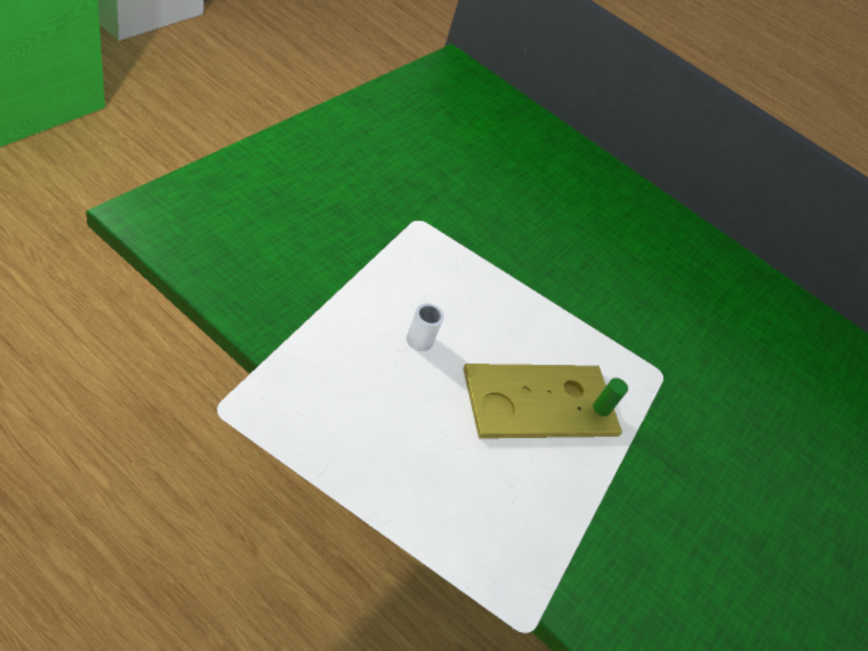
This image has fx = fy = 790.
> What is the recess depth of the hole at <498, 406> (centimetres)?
0.4 centimetres
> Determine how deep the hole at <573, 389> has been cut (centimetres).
0.9 centimetres
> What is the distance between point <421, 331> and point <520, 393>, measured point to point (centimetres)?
14.0 centimetres
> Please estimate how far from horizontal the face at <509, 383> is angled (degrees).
0 deg
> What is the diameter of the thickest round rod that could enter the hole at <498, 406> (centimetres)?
4.0 centimetres
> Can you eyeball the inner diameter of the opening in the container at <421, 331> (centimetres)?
2.7 centimetres
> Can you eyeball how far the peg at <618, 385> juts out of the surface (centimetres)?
4.8 centimetres
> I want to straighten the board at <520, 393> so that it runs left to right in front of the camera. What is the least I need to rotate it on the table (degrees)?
10 deg
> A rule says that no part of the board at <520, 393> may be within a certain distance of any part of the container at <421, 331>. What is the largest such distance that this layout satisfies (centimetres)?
4.6 centimetres
